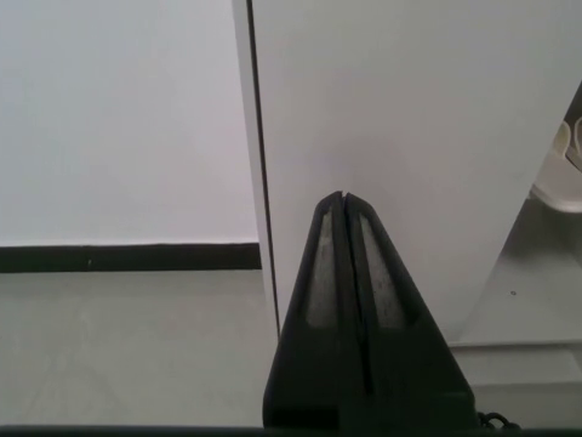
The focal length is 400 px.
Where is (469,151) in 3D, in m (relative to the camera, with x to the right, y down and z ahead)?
(0.140, -0.053, 0.306)

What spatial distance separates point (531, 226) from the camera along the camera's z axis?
0.655 meters

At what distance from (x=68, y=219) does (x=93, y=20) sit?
1.157 ft

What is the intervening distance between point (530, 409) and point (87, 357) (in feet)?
2.273

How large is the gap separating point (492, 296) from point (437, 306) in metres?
0.167

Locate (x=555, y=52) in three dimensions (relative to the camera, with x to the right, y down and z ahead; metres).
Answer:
(0.176, -0.110, 0.256)

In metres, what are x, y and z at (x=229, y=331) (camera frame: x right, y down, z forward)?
(-0.104, 0.192, 0.682)

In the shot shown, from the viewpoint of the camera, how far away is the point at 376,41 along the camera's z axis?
25.0 centimetres

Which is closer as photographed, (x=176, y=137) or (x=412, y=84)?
(x=412, y=84)

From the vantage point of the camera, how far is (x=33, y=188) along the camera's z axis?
0.668 meters

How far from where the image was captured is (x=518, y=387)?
59.2cm

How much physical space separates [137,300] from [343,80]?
0.615 metres

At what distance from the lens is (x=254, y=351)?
2.153 ft

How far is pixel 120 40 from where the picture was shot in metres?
0.512

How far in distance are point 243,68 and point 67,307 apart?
0.654 metres

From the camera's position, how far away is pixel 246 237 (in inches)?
28.85

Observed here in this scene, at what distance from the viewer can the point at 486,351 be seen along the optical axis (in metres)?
0.614

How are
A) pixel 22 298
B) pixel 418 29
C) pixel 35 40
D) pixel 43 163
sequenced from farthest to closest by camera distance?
pixel 22 298
pixel 43 163
pixel 35 40
pixel 418 29

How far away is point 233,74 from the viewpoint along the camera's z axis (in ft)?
1.757

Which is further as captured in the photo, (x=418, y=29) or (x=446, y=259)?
(x=446, y=259)

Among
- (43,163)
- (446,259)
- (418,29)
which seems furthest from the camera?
(43,163)

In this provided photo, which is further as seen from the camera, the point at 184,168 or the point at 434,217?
the point at 184,168

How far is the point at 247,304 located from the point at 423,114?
52.3 cm
